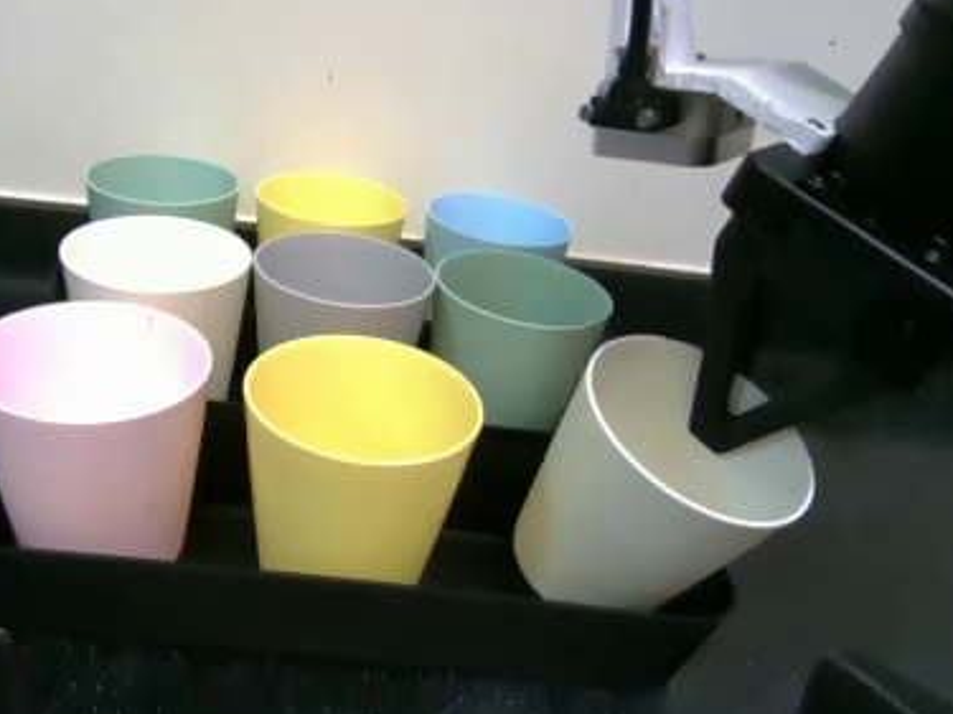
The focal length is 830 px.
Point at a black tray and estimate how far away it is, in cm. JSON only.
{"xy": [468, 623], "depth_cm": 27.4}
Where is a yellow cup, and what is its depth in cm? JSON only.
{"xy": [362, 405], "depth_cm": 30.7}
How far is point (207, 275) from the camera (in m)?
0.365
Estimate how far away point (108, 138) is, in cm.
50.4
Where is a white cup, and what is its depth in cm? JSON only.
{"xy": [649, 509], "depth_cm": 25.1}
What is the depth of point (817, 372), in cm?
23.1
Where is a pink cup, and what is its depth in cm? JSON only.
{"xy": [85, 369], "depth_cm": 29.0}
